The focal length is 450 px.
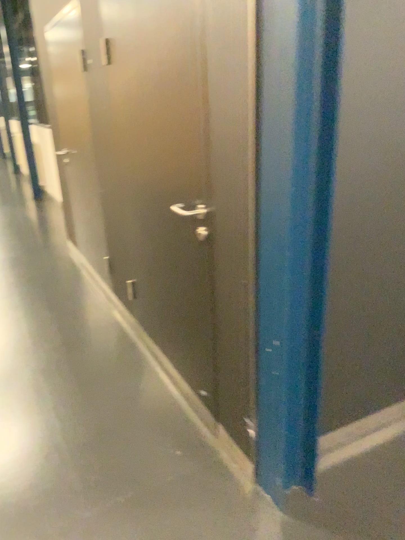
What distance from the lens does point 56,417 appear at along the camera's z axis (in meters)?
2.15

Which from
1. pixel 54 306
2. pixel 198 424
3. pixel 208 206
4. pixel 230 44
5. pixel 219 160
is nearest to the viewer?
pixel 230 44

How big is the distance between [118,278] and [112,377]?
0.82 metres

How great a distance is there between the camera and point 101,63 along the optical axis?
8.24 feet

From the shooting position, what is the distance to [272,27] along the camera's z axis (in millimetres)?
1119

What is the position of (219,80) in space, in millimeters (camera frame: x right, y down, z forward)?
(55, -570, 1398)

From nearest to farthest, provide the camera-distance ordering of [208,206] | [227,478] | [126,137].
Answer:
1. [208,206]
2. [227,478]
3. [126,137]

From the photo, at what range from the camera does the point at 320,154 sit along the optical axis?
4.31 ft

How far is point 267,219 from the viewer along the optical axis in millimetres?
1324

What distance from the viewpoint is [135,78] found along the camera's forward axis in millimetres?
2059

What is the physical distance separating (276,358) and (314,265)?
1.06 ft

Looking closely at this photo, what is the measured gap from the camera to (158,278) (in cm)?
230

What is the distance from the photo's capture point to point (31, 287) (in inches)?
147

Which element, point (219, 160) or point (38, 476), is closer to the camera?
point (219, 160)

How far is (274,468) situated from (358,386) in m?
0.52

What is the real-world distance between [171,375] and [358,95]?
1641 mm

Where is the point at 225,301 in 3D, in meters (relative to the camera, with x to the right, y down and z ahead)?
(0.09, 0.14, 1.65)

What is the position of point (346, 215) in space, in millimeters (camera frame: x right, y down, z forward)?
(491, -167, 1536)

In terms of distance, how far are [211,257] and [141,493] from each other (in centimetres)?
94

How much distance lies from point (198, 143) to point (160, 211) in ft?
1.80

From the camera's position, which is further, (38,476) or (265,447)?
(38,476)

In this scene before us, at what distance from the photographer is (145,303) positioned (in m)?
2.59

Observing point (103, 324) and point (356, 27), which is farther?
point (103, 324)
